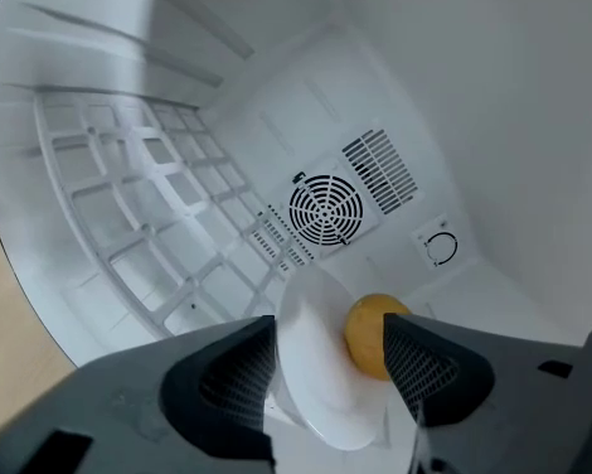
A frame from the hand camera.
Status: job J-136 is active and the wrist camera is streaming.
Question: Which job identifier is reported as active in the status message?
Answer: J-136

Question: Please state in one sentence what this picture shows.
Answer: The picture shows a gripper reaching toward a round orange object on a white dish inside a white, appliance-like compartment.

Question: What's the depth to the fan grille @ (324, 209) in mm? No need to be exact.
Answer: ~187 mm

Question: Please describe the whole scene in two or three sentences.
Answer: The view is tilted and looks into a white compartment with a wire-like white rack on the left and a round, dark-slotted vent on the back wall. Two gripper fingers with black textured pads extend from the bottom of the view, with a white dish and a round orange item between them. A light brown surface is visible at the left edge.

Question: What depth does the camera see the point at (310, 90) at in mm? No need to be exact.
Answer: ~150 mm

